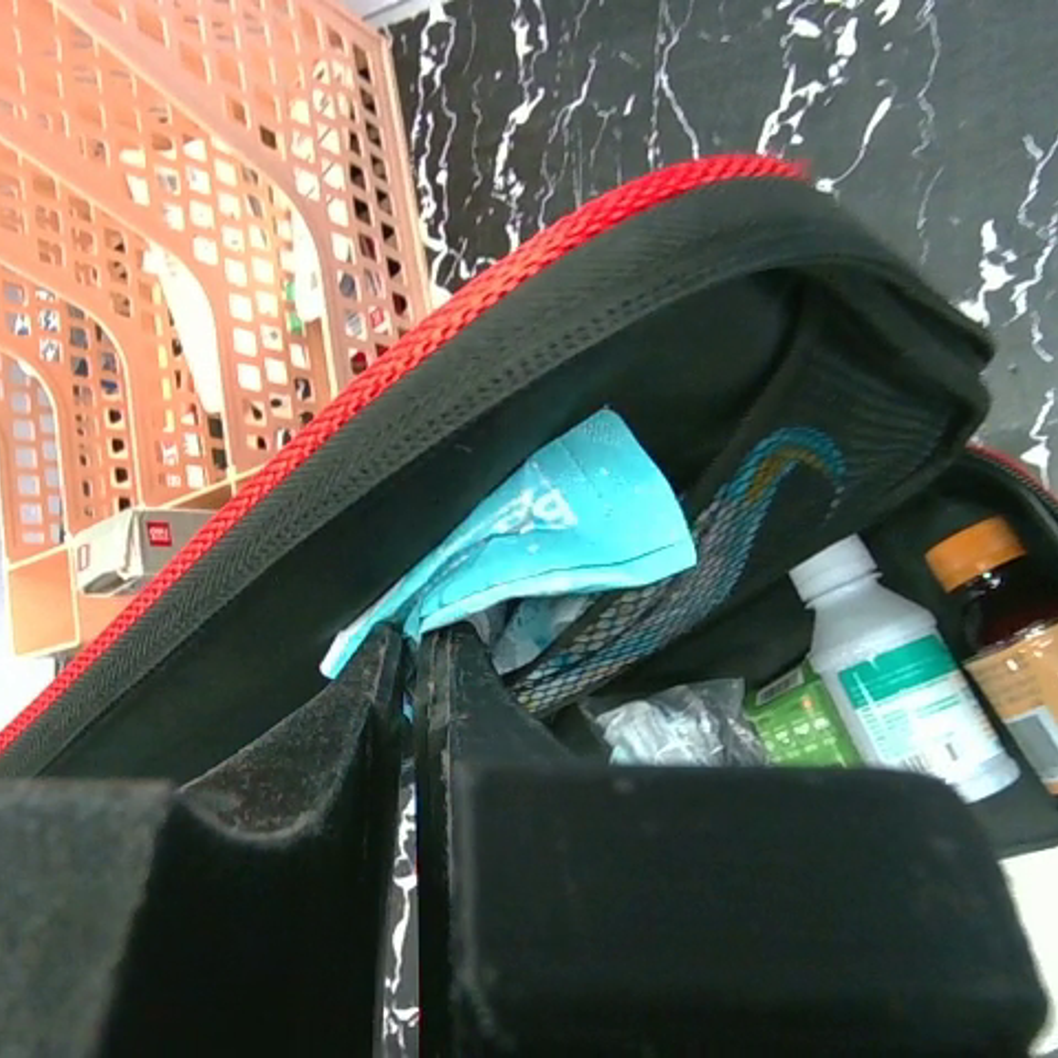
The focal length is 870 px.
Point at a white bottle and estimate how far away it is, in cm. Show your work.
Position in the image: (900, 693)
Edges: (841, 710), (947, 650)
Span in the image = √((947 - 841)² + (710 - 650)²) = 122 px
Actual span ≈ 4.1 cm
Depth = focal length × actual span / span in the image = 870 × 4.1 / 122 = 29.2 cm
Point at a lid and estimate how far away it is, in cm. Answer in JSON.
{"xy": [984, 545], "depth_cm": 29.2}
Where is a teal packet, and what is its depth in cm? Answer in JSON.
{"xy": [587, 516], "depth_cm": 12.9}
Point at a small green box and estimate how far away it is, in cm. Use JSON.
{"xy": [794, 715], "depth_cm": 33.6}
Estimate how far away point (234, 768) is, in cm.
8.2
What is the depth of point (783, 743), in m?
0.338
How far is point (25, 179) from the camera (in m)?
0.477
